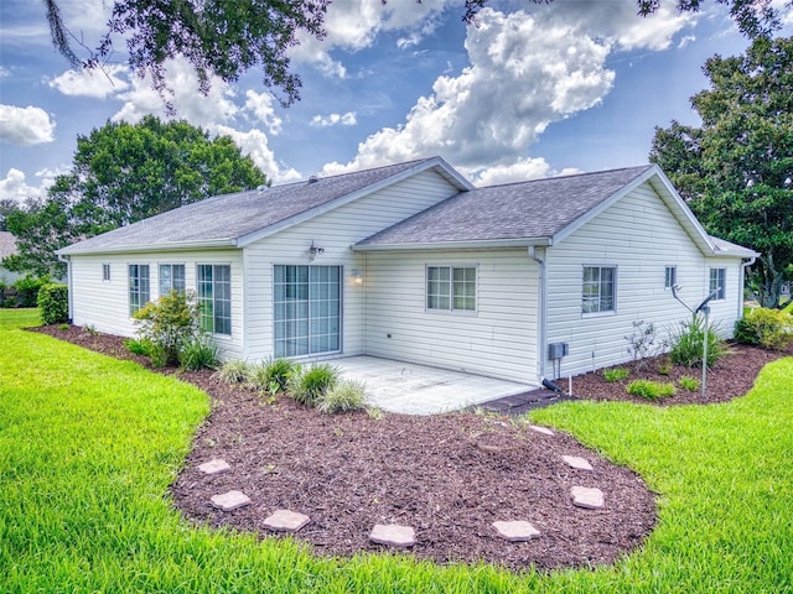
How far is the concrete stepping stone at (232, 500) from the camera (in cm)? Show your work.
Edge pixels: (213, 505), (247, 496)
True size ≈ 27.9 cm
Apparent size = √((247 - 213)² + (505 - 496)²) = 35 px
Focal length ≈ 500 px
Depth = focal length · true size / apparent size = 500 · 27.9 / 35 = 398.6 cm
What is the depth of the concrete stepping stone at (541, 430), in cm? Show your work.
Edge pixels: (528, 426), (554, 433)
True size ≈ 30.3 cm
Apparent size = √((554 - 528)² + (433 - 426)²) = 27 px
Depth = focal length · true size / apparent size = 500 · 30.3 / 27 = 561.1 cm
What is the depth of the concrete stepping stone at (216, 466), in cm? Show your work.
Edge pixels: (198, 470), (228, 463)
True size ≈ 28.4 cm
Apparent size = √((228 - 198)² + (470 - 463)²) = 31 px
Depth = focal length · true size / apparent size = 500 · 28.4 / 31 = 458.1 cm
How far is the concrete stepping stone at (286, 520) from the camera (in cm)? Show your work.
Edge pixels: (264, 519), (308, 522)
True size ≈ 32.3 cm
Apparent size = √((308 - 264)² + (522 - 519)²) = 44 px
Depth = focal length · true size / apparent size = 500 · 32.3 / 44 = 367.0 cm
